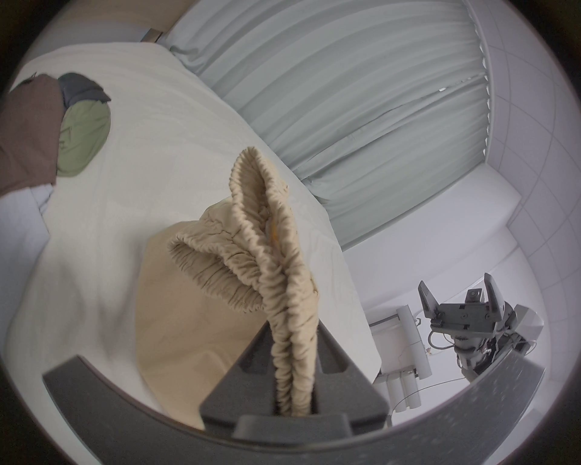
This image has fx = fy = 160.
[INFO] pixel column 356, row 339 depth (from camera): 583 millimetres.
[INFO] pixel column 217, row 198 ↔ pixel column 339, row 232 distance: 1755 millimetres.
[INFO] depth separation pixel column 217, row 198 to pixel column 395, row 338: 1379 millimetres.
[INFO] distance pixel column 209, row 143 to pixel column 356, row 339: 937 millimetres.
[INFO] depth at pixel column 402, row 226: 1791 millimetres.
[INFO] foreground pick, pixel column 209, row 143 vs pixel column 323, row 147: Pixel column 209, row 143.
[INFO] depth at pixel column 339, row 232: 1902 millimetres.
